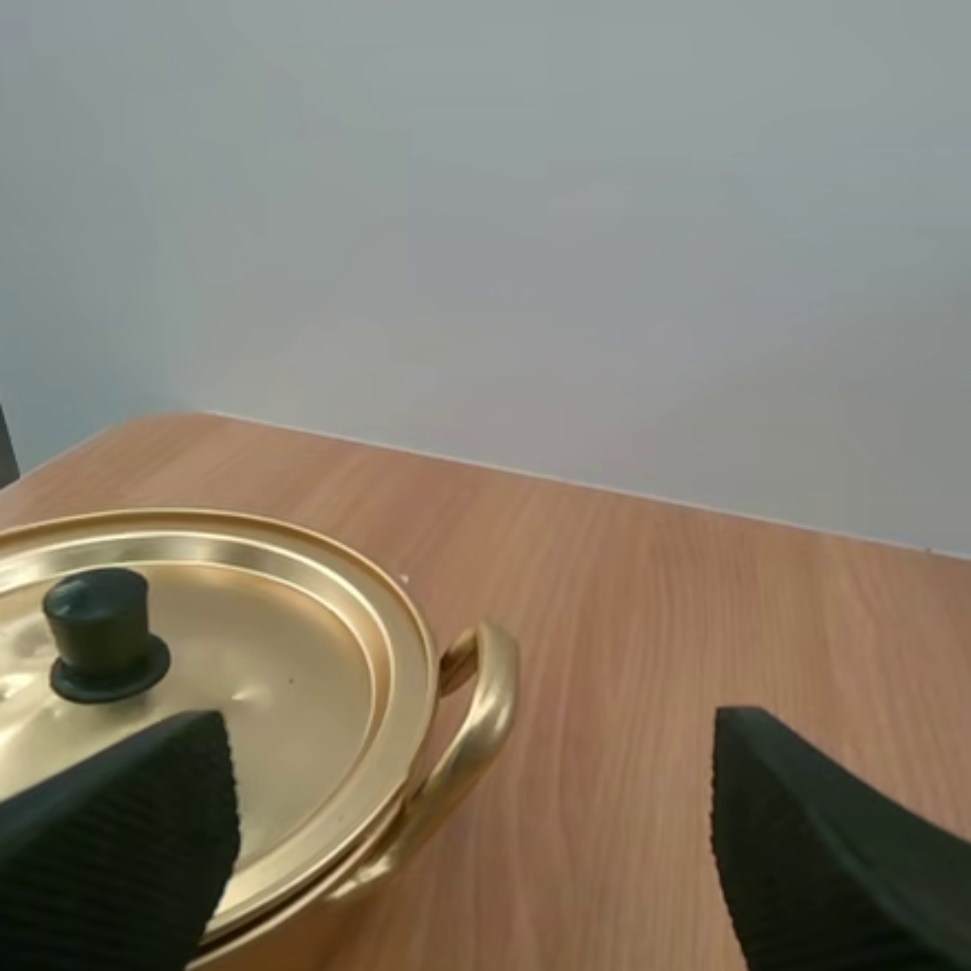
Prompt: Could you tell me how far apart the lid near (281, 630) and the black knob near (111, 660) really are?
A) 4.5 cm
B) 19.8 cm
C) 12.1 cm
D) 7.4 cm
Response: A)

Prompt: What's the biggest dimension of the black knob near (111, 660)?
A) 3.3 cm
B) 1.3 cm
C) 2.1 cm
D) 5.2 cm
Response: A)

